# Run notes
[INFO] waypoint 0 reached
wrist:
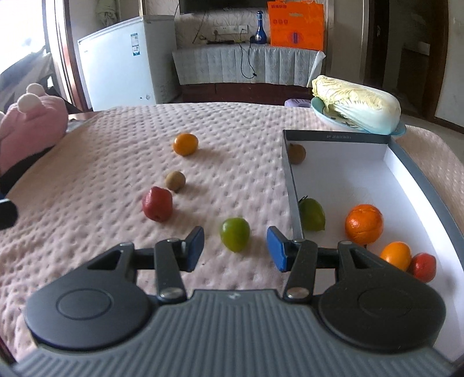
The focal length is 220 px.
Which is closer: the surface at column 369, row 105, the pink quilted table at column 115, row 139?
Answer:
The surface at column 369, row 105
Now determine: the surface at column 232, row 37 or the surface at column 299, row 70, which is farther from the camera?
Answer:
The surface at column 232, row 37
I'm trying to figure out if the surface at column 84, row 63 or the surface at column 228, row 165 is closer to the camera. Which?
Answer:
The surface at column 228, row 165
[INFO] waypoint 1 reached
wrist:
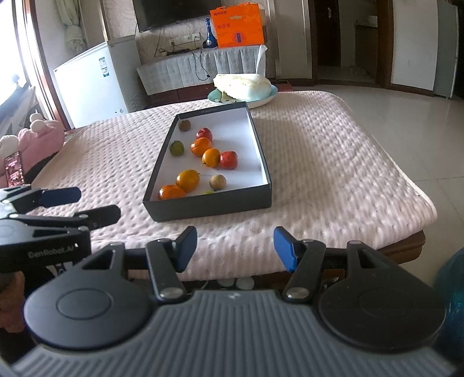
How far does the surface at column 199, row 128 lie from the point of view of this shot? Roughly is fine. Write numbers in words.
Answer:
Fifty centimetres
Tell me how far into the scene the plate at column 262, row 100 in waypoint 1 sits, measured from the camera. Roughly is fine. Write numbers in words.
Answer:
Fifty-three centimetres
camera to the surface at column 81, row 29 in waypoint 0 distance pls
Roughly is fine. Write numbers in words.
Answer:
One hundred thirty-eight centimetres
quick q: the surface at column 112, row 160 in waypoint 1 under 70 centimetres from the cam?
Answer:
Yes
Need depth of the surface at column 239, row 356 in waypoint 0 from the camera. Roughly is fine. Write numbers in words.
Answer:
Three centimetres
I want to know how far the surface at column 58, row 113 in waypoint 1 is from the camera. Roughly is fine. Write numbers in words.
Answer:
One hundred seventy-eight centimetres
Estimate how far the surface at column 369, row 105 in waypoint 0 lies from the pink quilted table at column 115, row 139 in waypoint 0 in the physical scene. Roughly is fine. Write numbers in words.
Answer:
Forty-eight centimetres
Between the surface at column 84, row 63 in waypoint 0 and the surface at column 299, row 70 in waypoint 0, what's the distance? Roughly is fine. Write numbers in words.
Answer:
One hundred ninety-four centimetres
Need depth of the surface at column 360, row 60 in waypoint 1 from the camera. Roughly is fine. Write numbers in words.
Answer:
Two hundred fifty-one centimetres
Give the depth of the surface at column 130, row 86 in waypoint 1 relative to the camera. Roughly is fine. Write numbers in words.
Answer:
One hundred eighty centimetres
